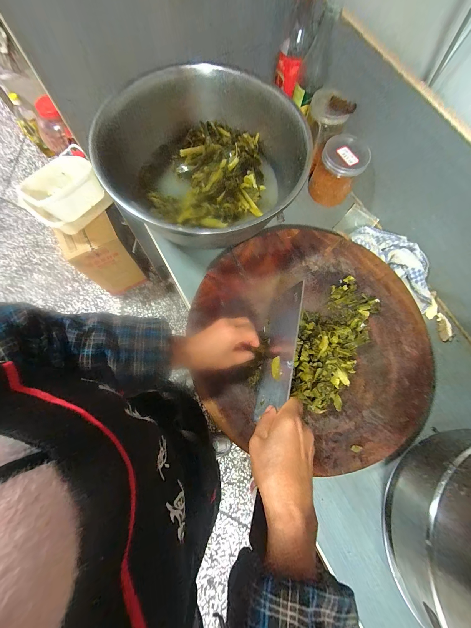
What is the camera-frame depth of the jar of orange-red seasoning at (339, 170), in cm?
50.3
